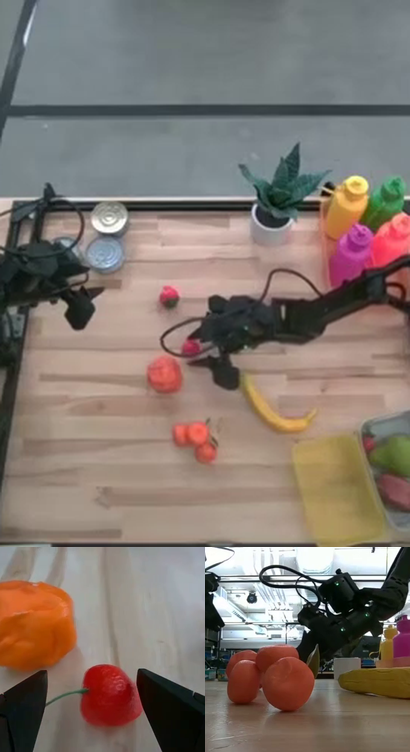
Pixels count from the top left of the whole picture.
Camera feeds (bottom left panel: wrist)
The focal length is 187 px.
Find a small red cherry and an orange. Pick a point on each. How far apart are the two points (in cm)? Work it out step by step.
Small red cherry: pixel (109, 696), depth ≈ 10.9 cm
Orange: pixel (25, 624), depth ≈ 11.5 cm
Difference across the image ≈ 6.7 cm
Depth difference = 11.5 - 10.9 = 0.6 cm
Distance = sqrt(difference across the image^2 + depth difference^2) = sqrt(6.7^2 + 0.6^2) = 6.7 cm
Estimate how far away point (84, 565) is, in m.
0.248
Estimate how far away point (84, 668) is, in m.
0.153
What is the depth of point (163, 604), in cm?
18.8
